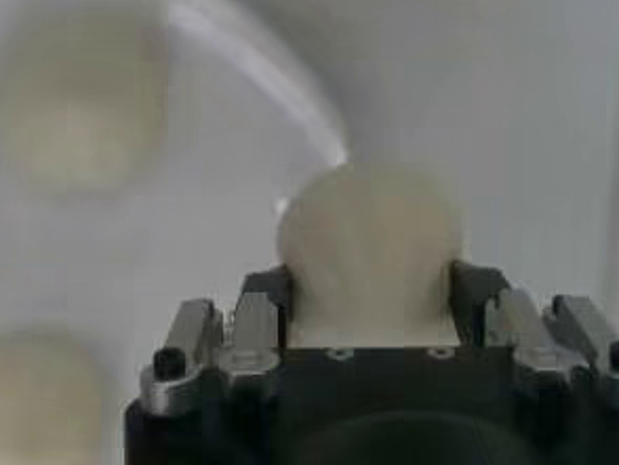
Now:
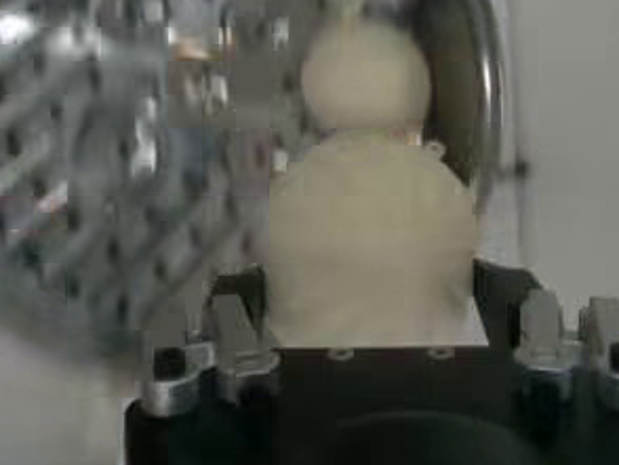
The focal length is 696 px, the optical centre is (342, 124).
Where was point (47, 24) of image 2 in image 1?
out of view
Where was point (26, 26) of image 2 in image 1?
out of view
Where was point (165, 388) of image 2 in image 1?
on the gripper
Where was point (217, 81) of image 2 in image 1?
out of view
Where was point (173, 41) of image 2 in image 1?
out of view
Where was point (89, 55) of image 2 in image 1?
out of view
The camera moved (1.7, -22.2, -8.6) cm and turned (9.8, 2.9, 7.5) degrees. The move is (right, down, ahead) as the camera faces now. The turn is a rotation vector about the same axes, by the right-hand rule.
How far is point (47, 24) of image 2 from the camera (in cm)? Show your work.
Same point in image 1: out of view, so can't triangulate
Estimated depth ≈ 34.7 cm
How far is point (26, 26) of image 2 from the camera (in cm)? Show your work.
Same point in image 1: out of view, so can't triangulate
Estimated depth ≈ 34.3 cm
